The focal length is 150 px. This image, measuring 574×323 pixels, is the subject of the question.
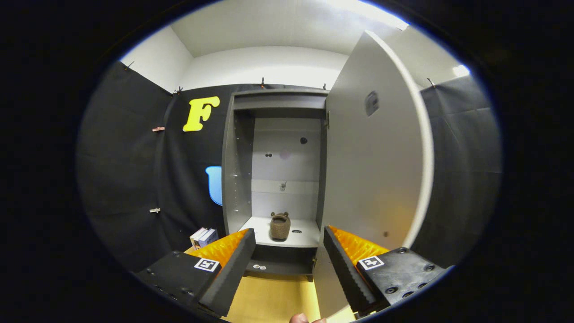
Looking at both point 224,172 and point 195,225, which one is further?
point 195,225

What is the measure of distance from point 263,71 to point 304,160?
3.131 ft

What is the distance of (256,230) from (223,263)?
0.535 meters

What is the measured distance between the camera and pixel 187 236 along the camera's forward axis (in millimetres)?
737

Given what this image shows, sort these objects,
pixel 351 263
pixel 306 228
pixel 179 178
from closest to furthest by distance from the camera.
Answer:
pixel 351 263
pixel 306 228
pixel 179 178

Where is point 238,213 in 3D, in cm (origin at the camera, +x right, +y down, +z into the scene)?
(-21.3, 21.7, 55.3)

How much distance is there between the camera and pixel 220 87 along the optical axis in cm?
88.6

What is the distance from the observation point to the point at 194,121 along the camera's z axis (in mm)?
859

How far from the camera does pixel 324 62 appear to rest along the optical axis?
100.4cm

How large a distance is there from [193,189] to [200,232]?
369mm

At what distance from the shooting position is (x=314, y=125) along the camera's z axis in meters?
0.745

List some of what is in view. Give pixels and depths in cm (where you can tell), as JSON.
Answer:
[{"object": "grey shoe cabinet", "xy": [278, 180], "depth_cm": 74.2}, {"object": "yellowish floor", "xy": [273, 298]}, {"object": "brown shoe", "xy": [280, 226], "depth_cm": 50.1}, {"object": "cabinet door", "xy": [374, 161]}]

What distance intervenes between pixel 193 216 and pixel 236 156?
660 mm

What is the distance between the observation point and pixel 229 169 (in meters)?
0.504

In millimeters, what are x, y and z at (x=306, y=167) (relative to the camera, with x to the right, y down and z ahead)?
(81, -2, 740)

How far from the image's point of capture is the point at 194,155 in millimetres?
844

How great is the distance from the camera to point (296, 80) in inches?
38.32

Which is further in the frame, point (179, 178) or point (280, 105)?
point (179, 178)
